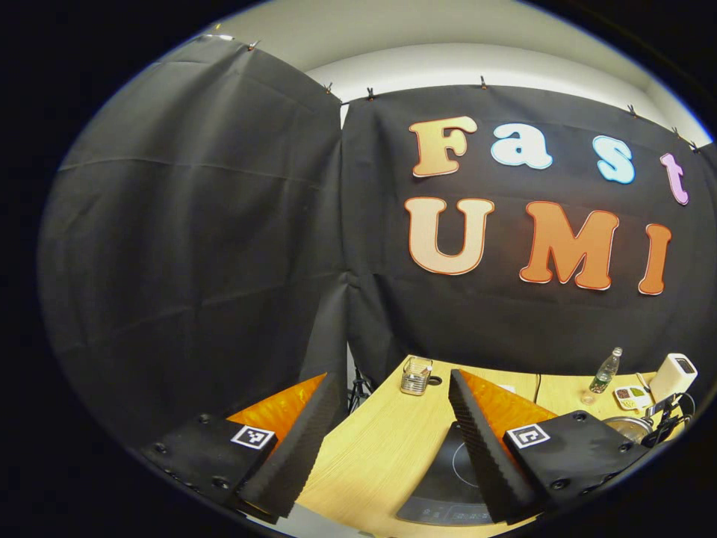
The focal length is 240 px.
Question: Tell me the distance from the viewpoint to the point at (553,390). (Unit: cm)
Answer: 46.5 centimetres.

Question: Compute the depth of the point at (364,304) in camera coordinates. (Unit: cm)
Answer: 101.6 centimetres.

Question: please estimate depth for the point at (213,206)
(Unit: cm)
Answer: 50.0 centimetres.

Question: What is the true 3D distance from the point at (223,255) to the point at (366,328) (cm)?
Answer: 71.4 centimetres.

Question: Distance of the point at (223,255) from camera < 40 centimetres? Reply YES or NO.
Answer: NO.

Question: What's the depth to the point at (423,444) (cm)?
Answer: 37.0 centimetres.

